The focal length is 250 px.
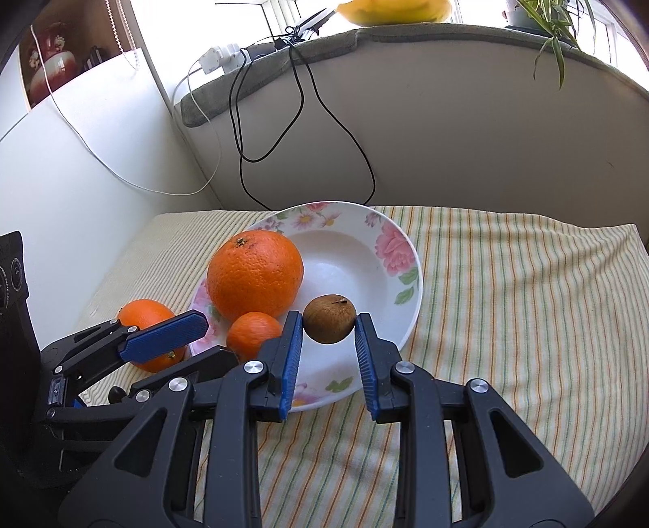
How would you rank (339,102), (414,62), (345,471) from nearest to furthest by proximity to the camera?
(345,471) → (414,62) → (339,102)

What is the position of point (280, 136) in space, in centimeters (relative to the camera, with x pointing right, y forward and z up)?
(-7.6, 38.0, 20.1)

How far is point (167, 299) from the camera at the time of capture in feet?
0.81

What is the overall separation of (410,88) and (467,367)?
1.160ft

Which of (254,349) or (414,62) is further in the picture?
(414,62)

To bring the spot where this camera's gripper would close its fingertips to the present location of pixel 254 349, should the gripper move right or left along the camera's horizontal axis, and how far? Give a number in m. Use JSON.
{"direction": "left", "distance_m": 0.040}

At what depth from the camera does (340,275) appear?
19.7cm

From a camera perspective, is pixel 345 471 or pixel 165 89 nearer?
pixel 345 471

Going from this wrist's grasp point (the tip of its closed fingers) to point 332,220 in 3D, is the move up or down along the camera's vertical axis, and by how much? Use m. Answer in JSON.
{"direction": "up", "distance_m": 0.068}

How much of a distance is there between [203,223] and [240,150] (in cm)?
19.6

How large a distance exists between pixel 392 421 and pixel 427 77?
38.5cm

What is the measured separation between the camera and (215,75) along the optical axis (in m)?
0.42

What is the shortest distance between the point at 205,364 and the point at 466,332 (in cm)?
15.4

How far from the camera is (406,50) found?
0.24 m

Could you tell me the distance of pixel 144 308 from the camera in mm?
166

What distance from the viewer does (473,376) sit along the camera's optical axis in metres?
0.12

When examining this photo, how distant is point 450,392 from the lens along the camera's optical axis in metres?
0.07

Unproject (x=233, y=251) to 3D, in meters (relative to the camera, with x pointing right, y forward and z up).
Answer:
(-0.064, 0.163, 0.004)

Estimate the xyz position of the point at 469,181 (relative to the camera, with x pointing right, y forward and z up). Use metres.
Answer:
(0.245, 0.363, 0.128)

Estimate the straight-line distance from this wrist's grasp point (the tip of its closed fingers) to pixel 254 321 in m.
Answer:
0.04

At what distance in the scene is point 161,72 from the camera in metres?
0.37

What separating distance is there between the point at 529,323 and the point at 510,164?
31.0 cm

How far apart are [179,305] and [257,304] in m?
0.14

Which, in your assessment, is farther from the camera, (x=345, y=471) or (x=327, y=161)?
(x=327, y=161)

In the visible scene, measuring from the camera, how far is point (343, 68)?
29.5 cm

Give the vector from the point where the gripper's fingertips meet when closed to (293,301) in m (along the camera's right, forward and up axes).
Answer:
(-0.026, 0.063, 0.001)

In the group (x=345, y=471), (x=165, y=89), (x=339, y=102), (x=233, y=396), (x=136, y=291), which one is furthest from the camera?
(x=165, y=89)
